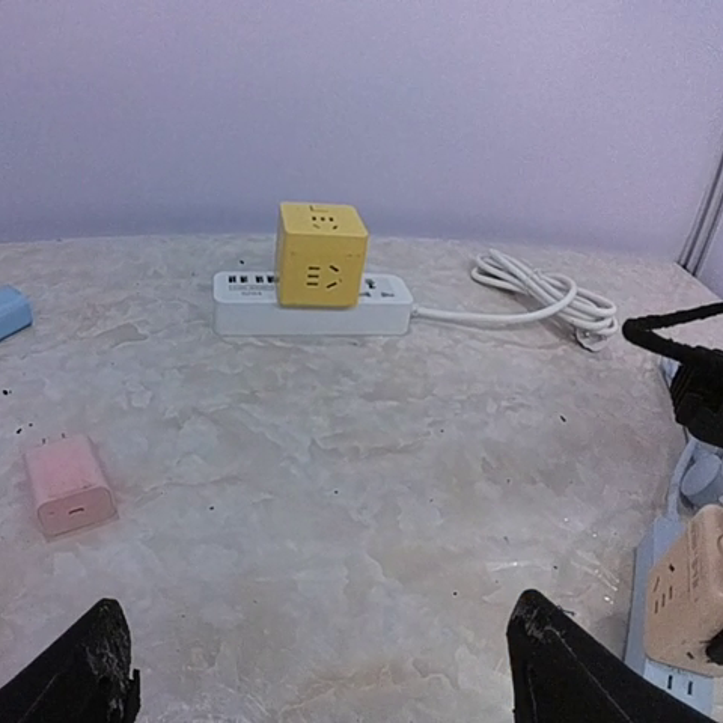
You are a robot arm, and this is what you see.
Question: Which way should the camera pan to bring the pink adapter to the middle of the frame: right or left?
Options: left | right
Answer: left

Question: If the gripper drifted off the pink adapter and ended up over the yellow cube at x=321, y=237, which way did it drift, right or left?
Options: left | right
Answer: right

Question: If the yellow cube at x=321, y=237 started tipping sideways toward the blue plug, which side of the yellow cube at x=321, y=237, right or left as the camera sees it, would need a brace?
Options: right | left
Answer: left

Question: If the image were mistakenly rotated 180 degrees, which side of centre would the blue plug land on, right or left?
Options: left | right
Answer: right

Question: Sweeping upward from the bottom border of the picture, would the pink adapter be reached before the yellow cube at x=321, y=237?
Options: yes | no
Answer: yes

